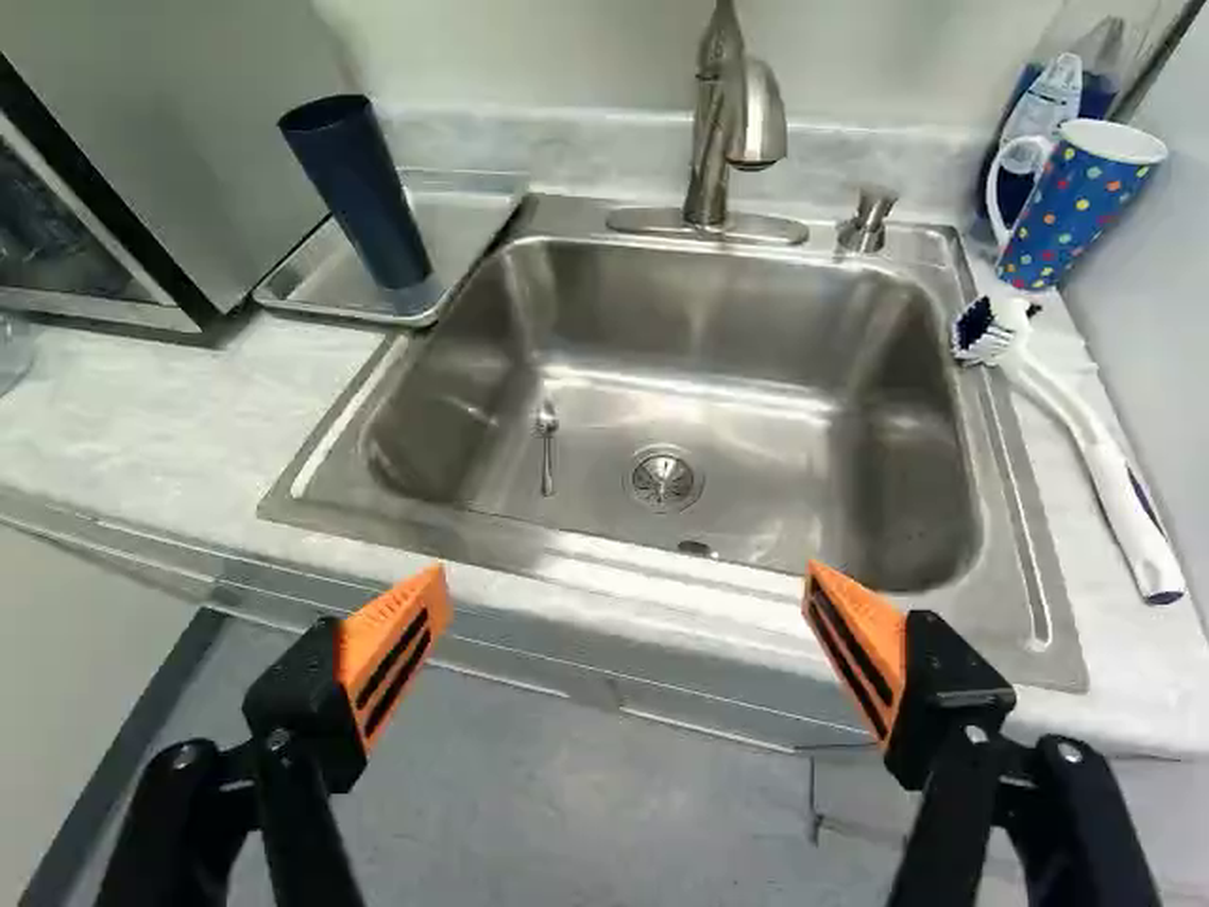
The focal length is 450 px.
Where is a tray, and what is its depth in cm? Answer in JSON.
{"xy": [463, 208], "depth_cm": 63.9}
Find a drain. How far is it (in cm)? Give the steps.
Position in the image: (665, 482)
Edges: (630, 479), (701, 479)
Apparent size = 701 - 630 = 71 px
Physical size ≈ 10.1 cm
Distance from the camera = focal length * physical size / apparent size = 450 * 10.1 / 71 = 64.0 cm
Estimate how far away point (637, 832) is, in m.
0.93
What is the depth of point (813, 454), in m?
0.63
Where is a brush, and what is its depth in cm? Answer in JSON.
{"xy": [992, 331], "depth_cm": 39.6}
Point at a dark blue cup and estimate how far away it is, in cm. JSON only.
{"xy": [333, 133], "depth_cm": 40.0}
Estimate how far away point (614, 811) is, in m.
0.95
